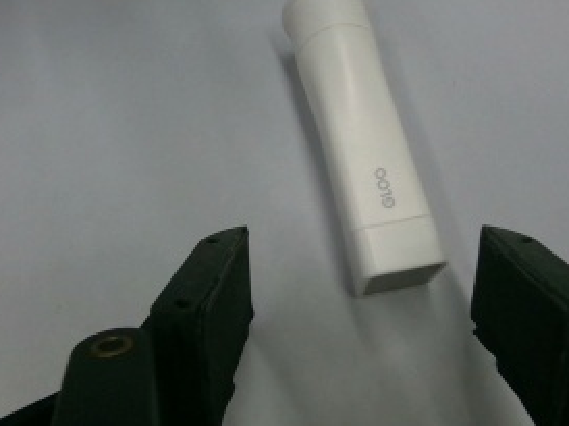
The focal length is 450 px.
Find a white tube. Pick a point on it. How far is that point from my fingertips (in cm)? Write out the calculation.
Where the fingertips would meet: at (361, 256), depth ≈ 11.2 cm
White tube: at (360, 131), depth ≈ 11.2 cm
Forward = object depth - fingertip depth = 11.2 - 11.2 = 0.0 cm
Right of the fingertips ≈ 0.0 cm
Down from the fingertips ≈ -3.1 cm
Distance = √(forward² + right² + down²) = √(0.0² + 0.0² + (-3.1)²) = 3.1 cm
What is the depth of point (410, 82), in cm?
14.8
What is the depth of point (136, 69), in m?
0.148
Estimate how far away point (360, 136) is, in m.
0.112
